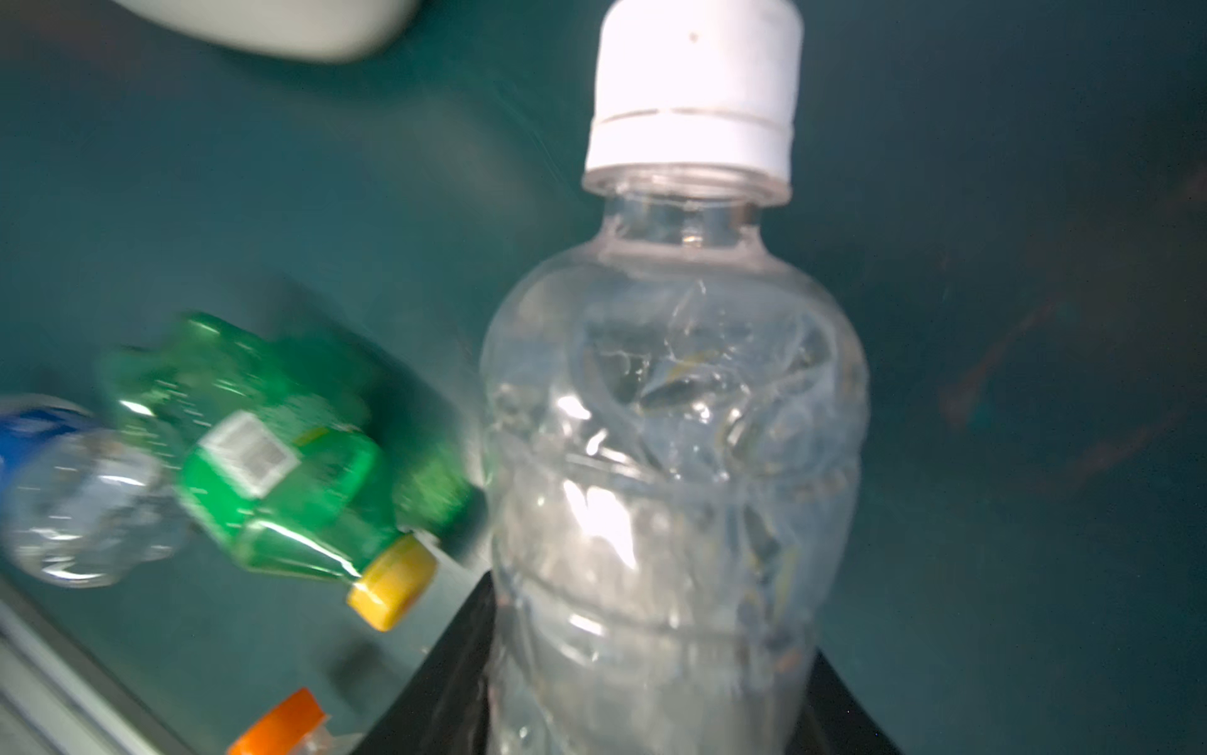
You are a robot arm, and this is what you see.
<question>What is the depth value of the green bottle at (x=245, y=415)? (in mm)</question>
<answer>168</answer>
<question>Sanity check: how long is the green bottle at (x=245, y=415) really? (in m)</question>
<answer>0.153</answer>
